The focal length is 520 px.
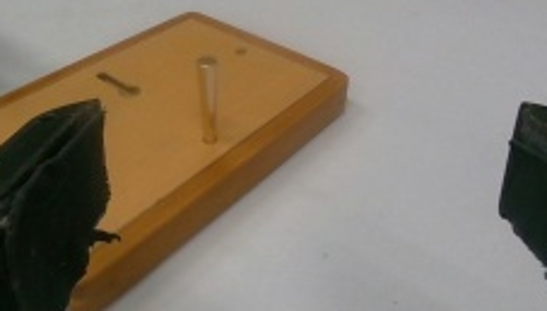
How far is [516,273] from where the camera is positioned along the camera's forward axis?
0.21 metres

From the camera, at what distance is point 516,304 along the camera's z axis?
0.652ft

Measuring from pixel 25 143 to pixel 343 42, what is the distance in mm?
291

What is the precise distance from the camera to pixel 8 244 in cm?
6.2

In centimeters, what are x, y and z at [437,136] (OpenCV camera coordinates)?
(8.4, -1.0, 27.2)

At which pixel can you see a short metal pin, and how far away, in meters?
(208, 100), 0.226 meters

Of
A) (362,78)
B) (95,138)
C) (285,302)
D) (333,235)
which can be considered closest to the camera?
(95,138)

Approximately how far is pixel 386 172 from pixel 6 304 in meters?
0.20

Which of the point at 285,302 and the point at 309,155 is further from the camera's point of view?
the point at 309,155

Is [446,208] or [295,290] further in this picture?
[446,208]

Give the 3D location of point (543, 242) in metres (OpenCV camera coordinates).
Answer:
(0.044, 0.014, 0.089)

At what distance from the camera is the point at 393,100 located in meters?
0.30

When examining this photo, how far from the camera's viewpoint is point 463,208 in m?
0.23

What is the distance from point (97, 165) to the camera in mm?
89

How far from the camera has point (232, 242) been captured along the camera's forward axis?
216mm

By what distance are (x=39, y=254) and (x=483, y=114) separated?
0.26 m

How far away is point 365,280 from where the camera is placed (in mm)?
204

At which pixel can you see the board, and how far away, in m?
(138, 119), 0.238 m

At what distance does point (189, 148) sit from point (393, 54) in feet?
0.56
